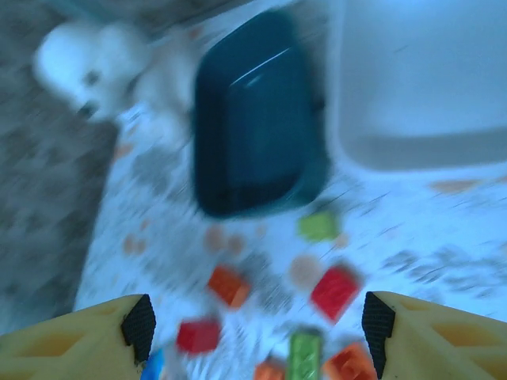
With the orange lego at [224, 283] as the reference, is the small green lego at [318, 227] to its left or right in the image? right
In the robot's view, is the red lego at [337, 288] narrower than 0.018 metres? Write 1 for yes and 0 for no. 0
Is the small green lego at [318, 227] broader than 0.07 metres? Write 1 for yes and 0 for no. 0
Tell me: right or left, which way does the red lego at [337, 288] have to move to be centred across the width of the photo? left
Please state how far the teal bin at [259, 156] has to travel left/right, up/down and forward/back, in directions relative to the camera, to get to the red lego at [337, 288]. [m] A rough figure will do. right 0.07 metres, down 0.14 metres and back 0.12 metres
Moving the orange lego at [224, 283] toward the teal bin at [259, 156]: up or down, as seen in the picture? up
vertically in the picture, does the red lego at [337, 288] go down or up to reach the small green lego at [318, 227]? up
